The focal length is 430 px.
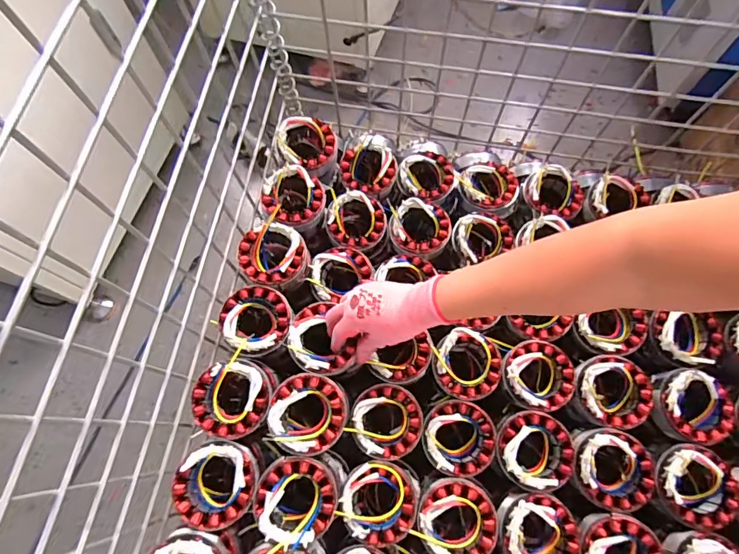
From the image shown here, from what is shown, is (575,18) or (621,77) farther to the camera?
(621,77)

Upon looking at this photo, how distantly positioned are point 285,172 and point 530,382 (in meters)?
0.446

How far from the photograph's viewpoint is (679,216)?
0.277 m

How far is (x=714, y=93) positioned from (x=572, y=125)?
0.527 feet

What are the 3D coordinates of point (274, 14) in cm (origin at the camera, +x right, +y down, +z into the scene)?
(-12.1, -33.3, 54.3)

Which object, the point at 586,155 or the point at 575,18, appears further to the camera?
the point at 586,155

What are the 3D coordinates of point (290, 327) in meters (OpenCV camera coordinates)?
(-0.094, 0.060, 0.510)

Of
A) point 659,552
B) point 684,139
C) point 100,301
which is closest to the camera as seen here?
point 659,552

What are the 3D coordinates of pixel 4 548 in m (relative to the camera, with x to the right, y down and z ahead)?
(-0.672, 0.499, 0.791)

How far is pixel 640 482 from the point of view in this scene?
19.17 inches

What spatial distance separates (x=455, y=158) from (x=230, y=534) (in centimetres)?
61.6

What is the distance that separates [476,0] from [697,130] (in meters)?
0.370

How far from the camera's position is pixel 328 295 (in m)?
0.580

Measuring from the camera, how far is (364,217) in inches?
26.74

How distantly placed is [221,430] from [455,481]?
0.907ft

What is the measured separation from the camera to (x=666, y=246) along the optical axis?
0.275 meters

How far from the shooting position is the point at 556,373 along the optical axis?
555 mm

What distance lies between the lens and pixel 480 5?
0.479 meters

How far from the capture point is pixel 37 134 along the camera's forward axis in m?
1.203

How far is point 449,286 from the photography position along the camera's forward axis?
1.361 ft

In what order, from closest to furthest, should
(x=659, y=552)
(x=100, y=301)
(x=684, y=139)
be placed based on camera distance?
1. (x=659, y=552)
2. (x=684, y=139)
3. (x=100, y=301)

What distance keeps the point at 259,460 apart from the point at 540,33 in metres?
0.599

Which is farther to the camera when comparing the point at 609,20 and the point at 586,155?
the point at 586,155
